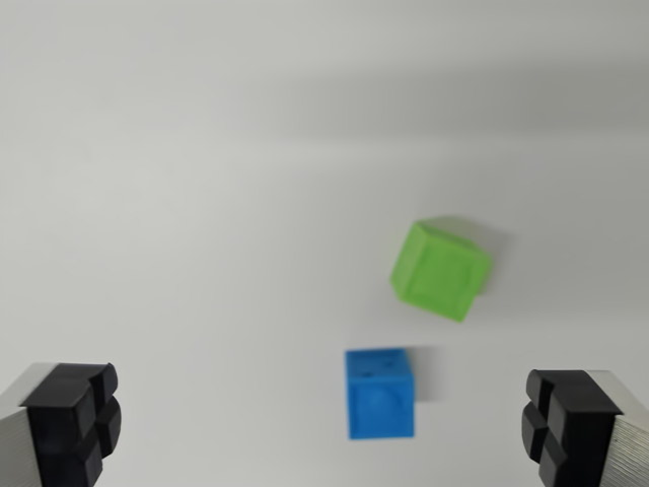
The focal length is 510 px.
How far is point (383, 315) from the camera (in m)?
0.453
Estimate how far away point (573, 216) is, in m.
0.436
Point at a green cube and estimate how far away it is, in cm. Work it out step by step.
Location: (440, 273)
Edges: (400, 255), (481, 289)
Size in the image = √((481 - 400)² + (289 - 255)²) = 88 px
Physical size ≈ 7.0 cm
Depth = focal length × physical size / size in the image = 510 × 7.0 / 88 = 40.6 cm
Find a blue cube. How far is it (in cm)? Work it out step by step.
Location: (379, 374)
Edges: (379, 349), (382, 437)
Size in the image = √((382 - 379)² + (437 - 349)²) = 88 px
Physical size ≈ 7.3 cm
Depth = focal length × physical size / size in the image = 510 × 7.3 / 88 = 42.3 cm
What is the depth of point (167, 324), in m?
0.453
